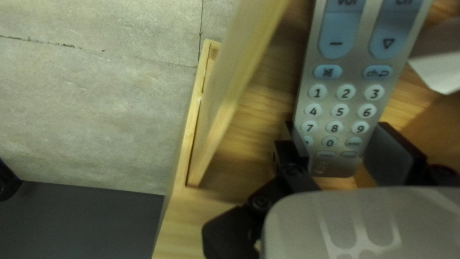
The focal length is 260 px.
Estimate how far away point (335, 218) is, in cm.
7.2
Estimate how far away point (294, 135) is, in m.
0.137
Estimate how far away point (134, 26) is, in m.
0.235
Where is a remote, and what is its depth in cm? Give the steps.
Location: (340, 101)
Opposite edges: (302, 74), (391, 91)
Size in pixels = √((391 − 302)² + (91 − 74)²) = 91 px
Actual size ≈ 4.7 cm
Depth = focal length × actual size ÷ size in pixels = 260 × 4.7 ÷ 91 = 13.4 cm
